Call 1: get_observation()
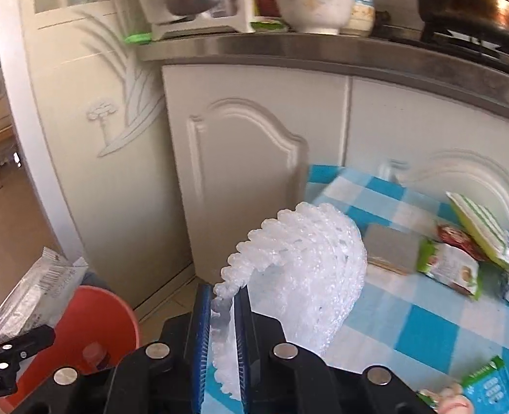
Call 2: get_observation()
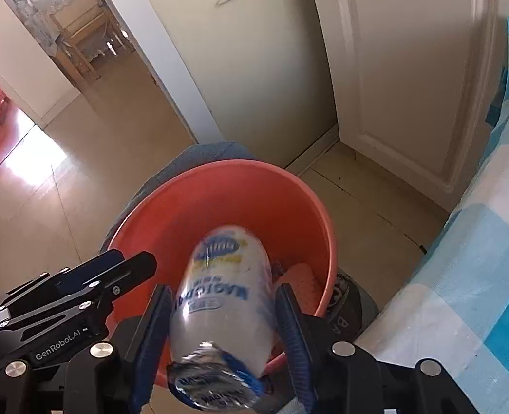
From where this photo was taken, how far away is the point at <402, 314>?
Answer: Maybe 11.4 centimetres.
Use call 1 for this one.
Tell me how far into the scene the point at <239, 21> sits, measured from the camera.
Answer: It's roughly 41.9 centimetres from the lens.
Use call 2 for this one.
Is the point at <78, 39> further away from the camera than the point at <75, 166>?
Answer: Yes.
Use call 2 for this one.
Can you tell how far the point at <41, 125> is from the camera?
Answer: Roughly 186.6 centimetres from the viewpoint.
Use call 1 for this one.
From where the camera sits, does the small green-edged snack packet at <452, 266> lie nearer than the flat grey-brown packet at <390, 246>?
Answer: Yes.
